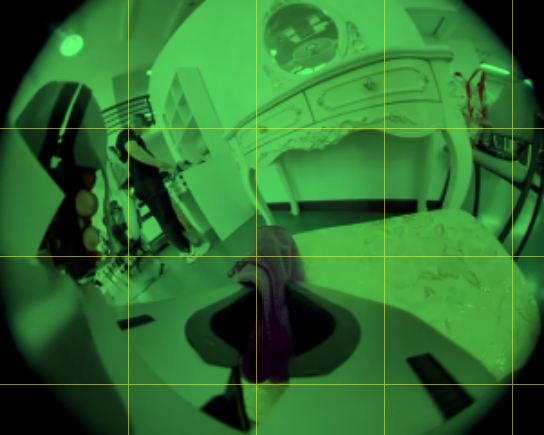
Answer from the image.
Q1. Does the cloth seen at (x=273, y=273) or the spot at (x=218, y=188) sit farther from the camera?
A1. the spot at (x=218, y=188)

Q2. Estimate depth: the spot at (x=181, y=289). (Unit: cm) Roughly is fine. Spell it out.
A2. eighty-seven centimetres

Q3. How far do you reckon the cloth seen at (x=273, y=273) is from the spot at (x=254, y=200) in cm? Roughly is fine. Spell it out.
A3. seventy centimetres

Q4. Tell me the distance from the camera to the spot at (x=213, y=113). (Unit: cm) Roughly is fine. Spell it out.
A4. one hundred five centimetres

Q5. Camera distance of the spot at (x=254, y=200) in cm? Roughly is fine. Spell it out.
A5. seventy-eight centimetres

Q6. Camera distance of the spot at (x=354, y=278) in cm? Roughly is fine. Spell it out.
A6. eleven centimetres

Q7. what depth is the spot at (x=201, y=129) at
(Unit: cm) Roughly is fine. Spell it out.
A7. one hundred one centimetres

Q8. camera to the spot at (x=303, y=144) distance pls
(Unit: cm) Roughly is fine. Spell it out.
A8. forty-three centimetres

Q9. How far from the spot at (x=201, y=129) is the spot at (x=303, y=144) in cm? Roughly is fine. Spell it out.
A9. one hundred sixteen centimetres

